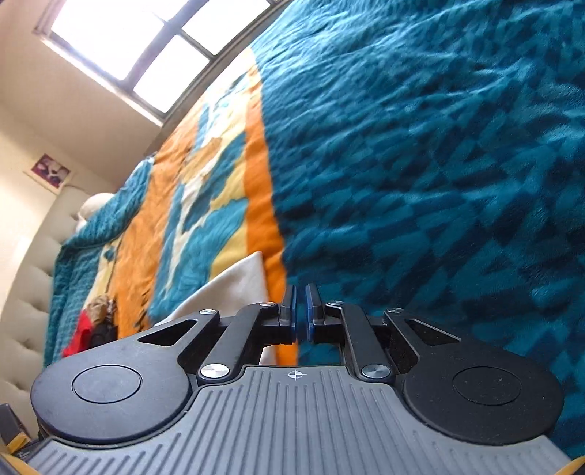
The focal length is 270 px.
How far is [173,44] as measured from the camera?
1.59 m

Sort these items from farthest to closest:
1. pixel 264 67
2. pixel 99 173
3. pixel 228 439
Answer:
1. pixel 99 173
2. pixel 264 67
3. pixel 228 439

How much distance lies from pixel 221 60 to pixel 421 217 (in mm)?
2094

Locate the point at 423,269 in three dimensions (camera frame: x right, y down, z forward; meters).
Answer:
(0.069, 0.022, 0.139)

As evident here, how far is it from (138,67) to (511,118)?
2.40 m

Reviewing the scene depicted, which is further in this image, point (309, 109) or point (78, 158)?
point (78, 158)

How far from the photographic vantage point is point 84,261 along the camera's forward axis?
3.632ft

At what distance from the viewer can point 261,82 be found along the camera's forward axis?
62.8 cm

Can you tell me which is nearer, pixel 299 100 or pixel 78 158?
pixel 299 100

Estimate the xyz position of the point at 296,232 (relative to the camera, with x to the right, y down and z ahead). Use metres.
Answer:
(-0.002, 0.002, 0.235)

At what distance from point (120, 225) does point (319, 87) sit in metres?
1.25

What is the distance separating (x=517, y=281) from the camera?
97mm

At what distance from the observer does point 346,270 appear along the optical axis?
178mm

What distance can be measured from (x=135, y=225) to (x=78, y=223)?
2.910 ft

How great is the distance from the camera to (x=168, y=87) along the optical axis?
1832 mm

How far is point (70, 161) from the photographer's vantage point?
5.943 feet

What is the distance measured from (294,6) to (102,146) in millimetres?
1980

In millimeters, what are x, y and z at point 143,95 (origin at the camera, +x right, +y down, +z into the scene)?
(-1291, -1123, 1806)

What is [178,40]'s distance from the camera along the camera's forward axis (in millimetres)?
1575

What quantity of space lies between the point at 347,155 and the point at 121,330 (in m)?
0.57

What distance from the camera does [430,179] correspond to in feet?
0.54

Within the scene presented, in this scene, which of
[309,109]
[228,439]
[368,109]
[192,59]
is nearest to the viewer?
[228,439]

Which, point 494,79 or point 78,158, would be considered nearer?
point 494,79
